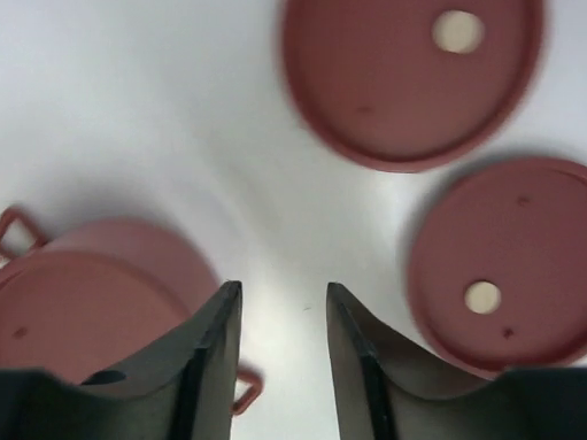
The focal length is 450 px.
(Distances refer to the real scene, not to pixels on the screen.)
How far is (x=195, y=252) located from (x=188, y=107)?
0.306ft

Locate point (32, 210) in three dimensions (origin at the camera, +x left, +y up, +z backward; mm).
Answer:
(175, 6, -298)

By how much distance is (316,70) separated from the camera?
261 millimetres

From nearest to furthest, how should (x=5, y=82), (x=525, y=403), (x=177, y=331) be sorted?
(x=525, y=403)
(x=177, y=331)
(x=5, y=82)

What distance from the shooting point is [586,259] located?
28.0cm

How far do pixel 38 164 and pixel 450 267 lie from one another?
27.3 centimetres

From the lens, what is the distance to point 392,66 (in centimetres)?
25.8

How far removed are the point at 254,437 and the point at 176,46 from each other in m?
0.280

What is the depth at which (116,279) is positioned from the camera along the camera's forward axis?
241mm

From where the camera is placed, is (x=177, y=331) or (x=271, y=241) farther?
(x=271, y=241)

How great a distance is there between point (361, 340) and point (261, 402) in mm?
261

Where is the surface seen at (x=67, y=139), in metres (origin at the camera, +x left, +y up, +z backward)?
(0.143, 0.051, -0.283)

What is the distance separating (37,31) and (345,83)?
0.609 feet

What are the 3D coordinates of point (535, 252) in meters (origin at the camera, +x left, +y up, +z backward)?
(-0.152, -0.020, -0.281)

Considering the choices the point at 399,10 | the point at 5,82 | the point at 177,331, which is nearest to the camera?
the point at 177,331

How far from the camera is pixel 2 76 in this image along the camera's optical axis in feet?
0.902

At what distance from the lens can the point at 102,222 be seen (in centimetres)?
29.7

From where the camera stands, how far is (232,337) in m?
0.127

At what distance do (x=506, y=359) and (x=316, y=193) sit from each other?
0.169 m

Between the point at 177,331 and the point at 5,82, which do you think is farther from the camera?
the point at 5,82

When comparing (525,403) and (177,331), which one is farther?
(177,331)

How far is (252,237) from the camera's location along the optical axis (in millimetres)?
294

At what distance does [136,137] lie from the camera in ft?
0.921
